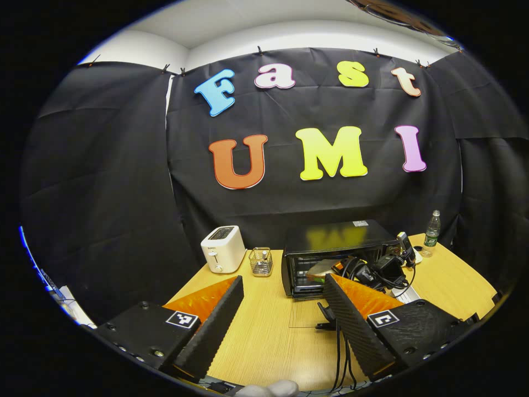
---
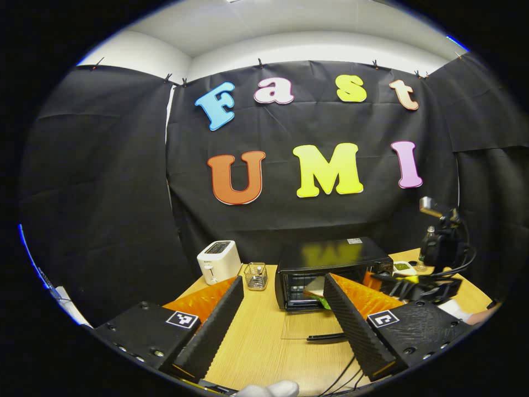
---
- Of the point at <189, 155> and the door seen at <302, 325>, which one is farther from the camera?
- I think the point at <189, 155>.
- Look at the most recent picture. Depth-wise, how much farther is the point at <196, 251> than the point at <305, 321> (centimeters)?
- I'd say 55.6 centimeters.
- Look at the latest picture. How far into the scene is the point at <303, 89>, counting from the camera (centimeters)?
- Maybe 79.9 centimeters.
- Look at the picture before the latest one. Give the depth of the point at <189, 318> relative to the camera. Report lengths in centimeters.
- Maybe 6.5 centimeters.
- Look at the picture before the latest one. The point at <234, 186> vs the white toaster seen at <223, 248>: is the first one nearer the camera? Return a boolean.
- false
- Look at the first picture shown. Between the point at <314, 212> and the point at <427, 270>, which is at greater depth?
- I think the point at <314, 212>.
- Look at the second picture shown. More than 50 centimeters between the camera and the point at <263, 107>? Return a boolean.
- true
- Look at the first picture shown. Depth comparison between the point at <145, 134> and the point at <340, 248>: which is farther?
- It would be the point at <145, 134>.
